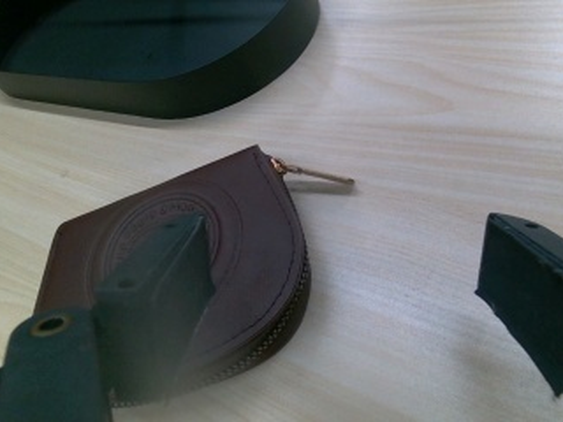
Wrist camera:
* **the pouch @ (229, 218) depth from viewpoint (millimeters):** 149
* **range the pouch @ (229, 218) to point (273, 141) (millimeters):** 65
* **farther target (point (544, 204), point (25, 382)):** point (544, 204)
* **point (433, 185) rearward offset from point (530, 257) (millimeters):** 84
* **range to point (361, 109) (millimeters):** 191
